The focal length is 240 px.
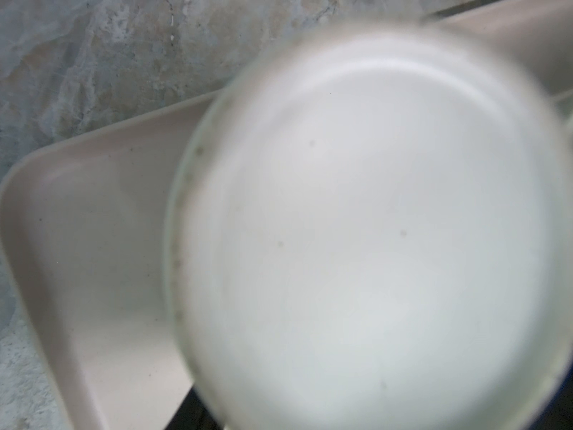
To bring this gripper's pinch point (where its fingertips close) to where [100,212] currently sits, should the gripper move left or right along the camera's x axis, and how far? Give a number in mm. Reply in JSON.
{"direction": "left", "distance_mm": 88}

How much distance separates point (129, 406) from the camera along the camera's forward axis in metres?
0.12

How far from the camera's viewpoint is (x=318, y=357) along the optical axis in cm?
6.1

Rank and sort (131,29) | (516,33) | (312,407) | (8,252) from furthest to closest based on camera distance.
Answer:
(516,33)
(131,29)
(8,252)
(312,407)

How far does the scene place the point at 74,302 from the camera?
115mm

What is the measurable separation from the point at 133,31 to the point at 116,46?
0.039 ft

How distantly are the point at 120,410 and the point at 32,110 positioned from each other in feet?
0.51

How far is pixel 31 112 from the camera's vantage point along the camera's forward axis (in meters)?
0.12

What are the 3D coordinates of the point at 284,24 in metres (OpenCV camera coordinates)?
(-0.002, -0.101, 0.141)

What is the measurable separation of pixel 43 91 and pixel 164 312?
0.13m

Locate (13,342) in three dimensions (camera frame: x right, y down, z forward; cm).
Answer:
(-14.5, 6.3, 11.2)

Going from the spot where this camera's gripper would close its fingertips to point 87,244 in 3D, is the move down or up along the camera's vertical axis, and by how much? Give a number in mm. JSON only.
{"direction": "up", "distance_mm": 39}

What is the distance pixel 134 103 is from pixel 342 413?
0.509ft

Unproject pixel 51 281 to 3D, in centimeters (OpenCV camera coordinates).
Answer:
(-12.1, 3.2, 11.2)

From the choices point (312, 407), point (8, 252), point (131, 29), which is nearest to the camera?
point (312, 407)

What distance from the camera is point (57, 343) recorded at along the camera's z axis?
0.11 meters

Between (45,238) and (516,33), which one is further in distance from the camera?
(516,33)

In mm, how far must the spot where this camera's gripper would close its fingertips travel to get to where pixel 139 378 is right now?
81

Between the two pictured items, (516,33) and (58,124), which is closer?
(58,124)

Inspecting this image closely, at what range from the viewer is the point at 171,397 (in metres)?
0.12

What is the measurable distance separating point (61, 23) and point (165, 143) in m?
0.08

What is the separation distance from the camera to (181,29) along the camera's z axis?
0.13 metres

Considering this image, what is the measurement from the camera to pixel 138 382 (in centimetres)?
12.1

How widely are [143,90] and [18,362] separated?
151mm

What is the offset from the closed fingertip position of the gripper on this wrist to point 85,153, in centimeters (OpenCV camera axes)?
(-9.1, -8.2, 2.0)

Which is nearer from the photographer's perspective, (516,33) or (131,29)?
(131,29)

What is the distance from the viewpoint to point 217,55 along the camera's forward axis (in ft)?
0.44
